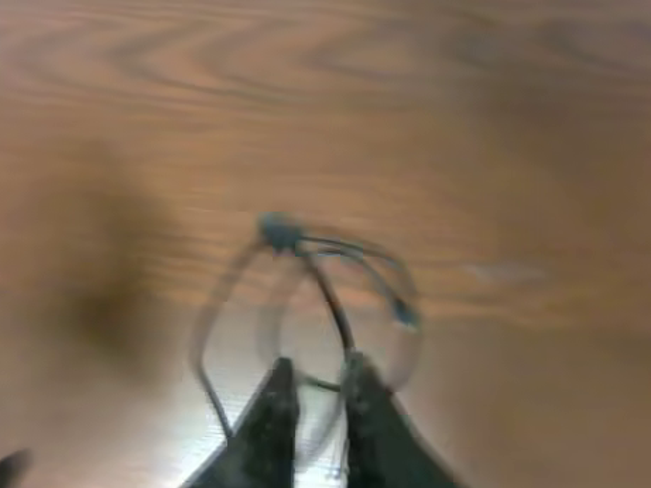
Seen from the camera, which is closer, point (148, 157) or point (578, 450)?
point (578, 450)

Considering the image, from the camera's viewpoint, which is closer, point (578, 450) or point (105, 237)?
point (578, 450)

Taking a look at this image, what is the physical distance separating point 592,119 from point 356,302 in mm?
275

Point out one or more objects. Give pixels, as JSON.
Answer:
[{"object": "dark strand", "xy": [329, 296]}]

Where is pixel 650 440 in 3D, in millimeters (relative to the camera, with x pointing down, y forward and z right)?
(164, 388, 270)

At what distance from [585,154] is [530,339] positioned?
0.17 meters

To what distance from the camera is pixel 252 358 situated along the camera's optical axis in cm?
42.4

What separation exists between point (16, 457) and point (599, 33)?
0.69 metres

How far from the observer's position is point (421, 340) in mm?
413

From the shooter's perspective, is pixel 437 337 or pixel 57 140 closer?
pixel 437 337

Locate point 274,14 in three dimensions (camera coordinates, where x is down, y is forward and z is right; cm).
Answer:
(-23.4, 46.1, -5.2)

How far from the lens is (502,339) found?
1.336 feet

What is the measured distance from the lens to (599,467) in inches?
15.31

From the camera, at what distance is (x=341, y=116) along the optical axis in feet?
1.45

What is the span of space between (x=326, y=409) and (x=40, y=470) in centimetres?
28.1

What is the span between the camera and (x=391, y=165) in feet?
1.42

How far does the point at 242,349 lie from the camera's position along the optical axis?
425 millimetres

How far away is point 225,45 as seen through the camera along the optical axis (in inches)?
18.19
